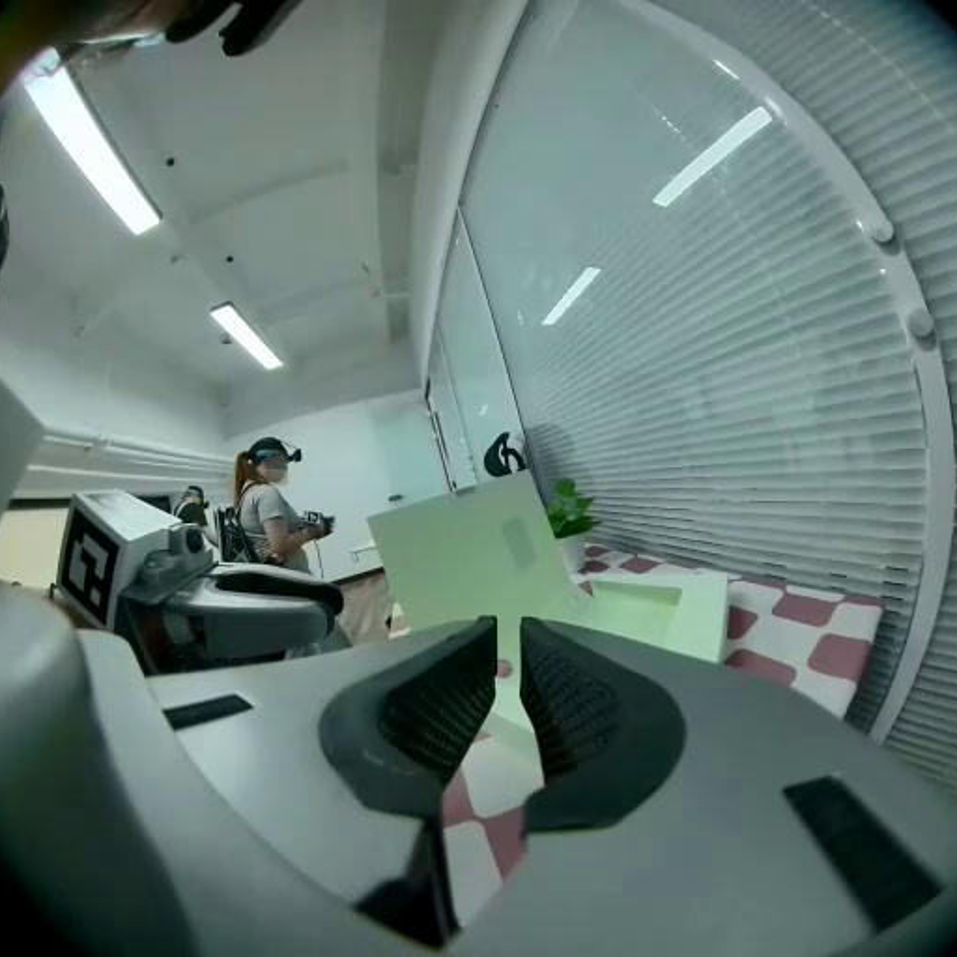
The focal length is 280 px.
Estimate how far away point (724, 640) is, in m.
0.25
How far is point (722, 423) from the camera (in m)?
0.41
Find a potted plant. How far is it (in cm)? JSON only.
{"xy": [571, 520], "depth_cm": 62.9}
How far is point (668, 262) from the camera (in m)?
0.40
